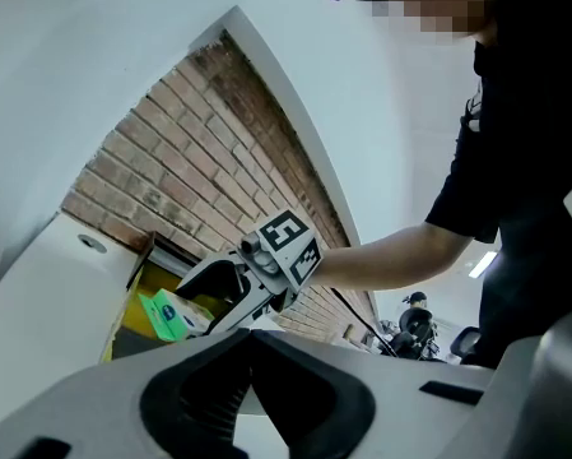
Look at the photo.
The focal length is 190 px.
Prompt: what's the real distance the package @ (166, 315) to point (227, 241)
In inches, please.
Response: About 20.9 in.

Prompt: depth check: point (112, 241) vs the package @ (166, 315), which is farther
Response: Point (112, 241).

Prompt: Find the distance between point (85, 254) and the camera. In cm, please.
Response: About 23.3 cm.

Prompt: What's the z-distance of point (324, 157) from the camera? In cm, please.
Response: About 82.4 cm.

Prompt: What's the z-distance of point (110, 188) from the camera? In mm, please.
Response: About 358 mm.

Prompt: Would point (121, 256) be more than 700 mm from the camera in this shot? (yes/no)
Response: No.

